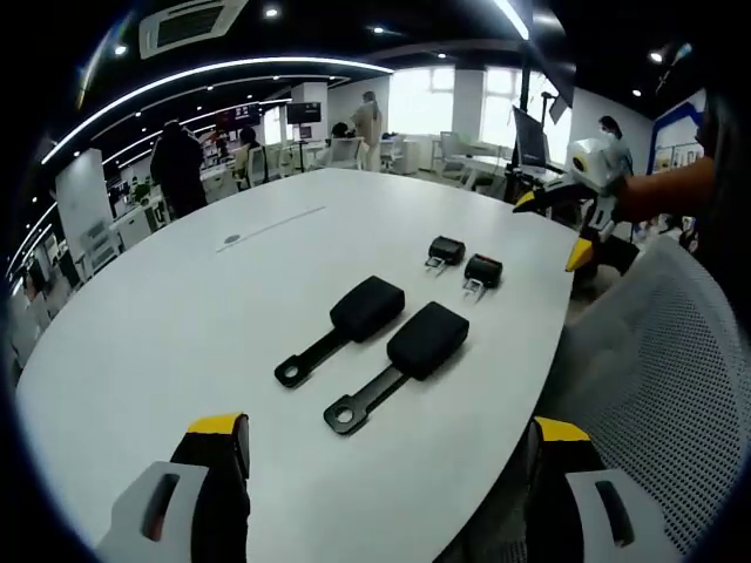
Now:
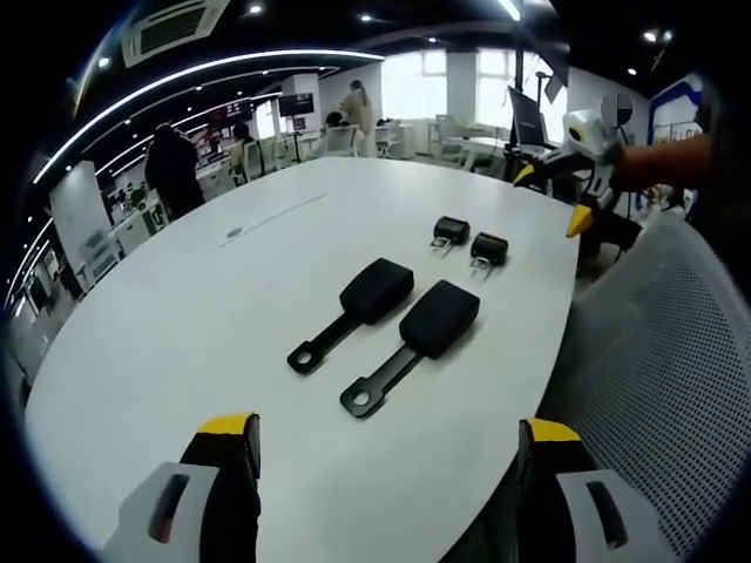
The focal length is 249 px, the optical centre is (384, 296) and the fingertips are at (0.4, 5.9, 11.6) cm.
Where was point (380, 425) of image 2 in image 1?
[363, 442]
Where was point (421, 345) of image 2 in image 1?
[408, 366]
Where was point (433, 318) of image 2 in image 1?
[421, 339]
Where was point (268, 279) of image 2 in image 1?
[262, 289]
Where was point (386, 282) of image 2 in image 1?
[377, 300]
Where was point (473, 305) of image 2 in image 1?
[462, 328]
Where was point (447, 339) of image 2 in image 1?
[434, 361]
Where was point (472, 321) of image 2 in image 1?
[460, 344]
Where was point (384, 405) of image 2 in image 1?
[367, 423]
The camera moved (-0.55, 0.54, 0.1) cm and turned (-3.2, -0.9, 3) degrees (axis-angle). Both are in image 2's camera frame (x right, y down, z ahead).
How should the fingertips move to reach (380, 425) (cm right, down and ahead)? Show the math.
Match in image 1: (363, 442)
Lens distortion: too large to triangulate
Estimated depth ≈ 17.7 cm
Right of the camera ≈ -0.3 cm
Down from the camera ≈ 10.1 cm
From the fingertips = (right, down, depth) − fingertips = (-0.3, 10.1, 17.7) − (0.4, 5.9, 11.6) = (-0.7, 4.2, 6.1) cm
Would the fingertips close on that exact spot? no
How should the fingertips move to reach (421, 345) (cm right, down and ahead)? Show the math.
Match in image 1: (408, 366)
Lens distortion: small
With the camera's turn undone = (408, 366) rotated by (3.2, 0.9, -3) degrees = (415, 350)
Disparity in x = 415 − 421 = -6 px, too small to triangulate
Estimated depth ≈ 21.2 cm
Right of the camera ≈ 3.3 cm
Down from the camera ≈ 4.3 cm
From the fingertips = (right, down, depth) − fingertips = (3.3, 4.3, 21.2) − (0.4, 5.9, 11.6) = (2.9, -1.6, 9.6) cm
Would the fingertips close on that exact spot? no
